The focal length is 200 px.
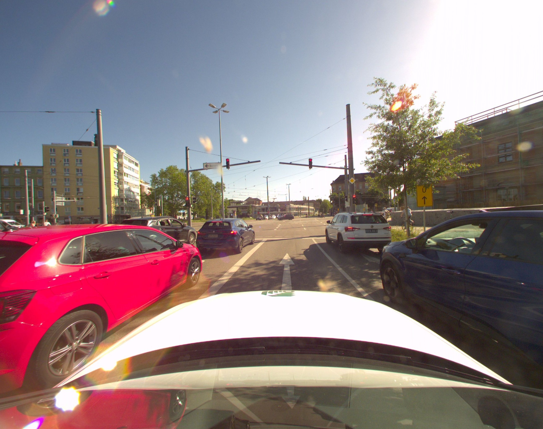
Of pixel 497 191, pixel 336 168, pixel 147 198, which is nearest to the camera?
pixel 336 168

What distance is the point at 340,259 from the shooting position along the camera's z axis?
7006 millimetres

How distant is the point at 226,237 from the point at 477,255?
706 centimetres

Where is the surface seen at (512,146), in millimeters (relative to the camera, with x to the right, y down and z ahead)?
(29125, -8080, 24907)

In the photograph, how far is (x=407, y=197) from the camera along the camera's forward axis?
29.4ft

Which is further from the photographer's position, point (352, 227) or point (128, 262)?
point (352, 227)

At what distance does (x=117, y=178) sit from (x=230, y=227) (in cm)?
7374

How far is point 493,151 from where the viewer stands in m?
26.4

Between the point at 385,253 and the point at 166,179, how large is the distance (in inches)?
3247

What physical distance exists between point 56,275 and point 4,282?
0.31m

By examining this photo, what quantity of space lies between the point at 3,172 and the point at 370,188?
8841cm

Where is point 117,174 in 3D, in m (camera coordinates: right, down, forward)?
(-49.15, -12.06, 63.39)

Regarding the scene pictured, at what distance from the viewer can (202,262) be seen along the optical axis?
4.97 meters

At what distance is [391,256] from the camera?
3.50 m

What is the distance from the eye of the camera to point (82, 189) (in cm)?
5725

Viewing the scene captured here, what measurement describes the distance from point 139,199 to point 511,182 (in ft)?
327

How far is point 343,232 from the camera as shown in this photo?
777 centimetres

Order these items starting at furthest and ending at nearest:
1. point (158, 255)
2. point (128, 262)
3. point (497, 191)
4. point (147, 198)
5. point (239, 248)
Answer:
point (147, 198) → point (497, 191) → point (239, 248) → point (158, 255) → point (128, 262)

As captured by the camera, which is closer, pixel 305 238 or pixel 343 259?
pixel 343 259

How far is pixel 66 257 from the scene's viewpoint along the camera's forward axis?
205 cm

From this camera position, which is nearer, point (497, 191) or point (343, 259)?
point (343, 259)

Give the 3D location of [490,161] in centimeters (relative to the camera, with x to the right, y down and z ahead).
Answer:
(2829, -674, 2675)

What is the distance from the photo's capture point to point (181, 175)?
66.9m
